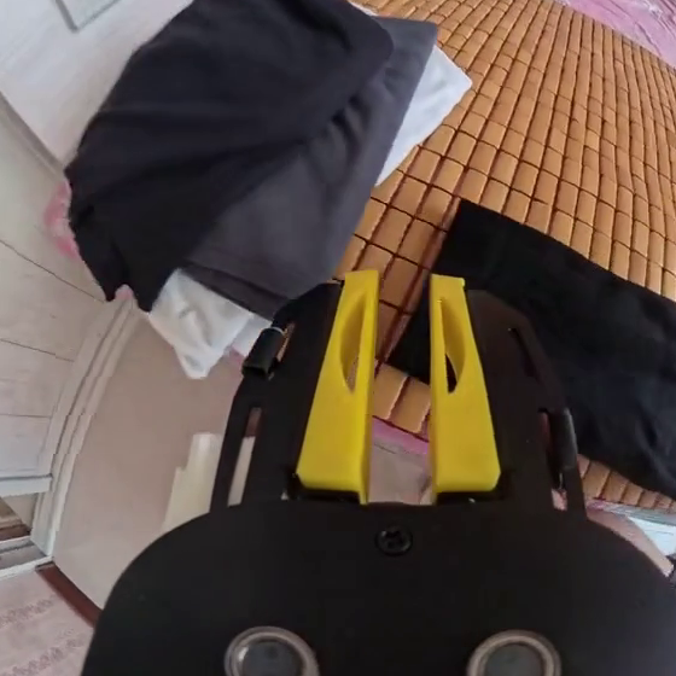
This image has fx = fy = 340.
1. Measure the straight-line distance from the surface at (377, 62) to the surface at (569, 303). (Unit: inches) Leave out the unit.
10.9
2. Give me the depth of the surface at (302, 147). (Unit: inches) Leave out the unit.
9.8
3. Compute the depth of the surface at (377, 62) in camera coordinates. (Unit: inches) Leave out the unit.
9.0
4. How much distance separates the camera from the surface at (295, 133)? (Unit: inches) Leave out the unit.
9.2
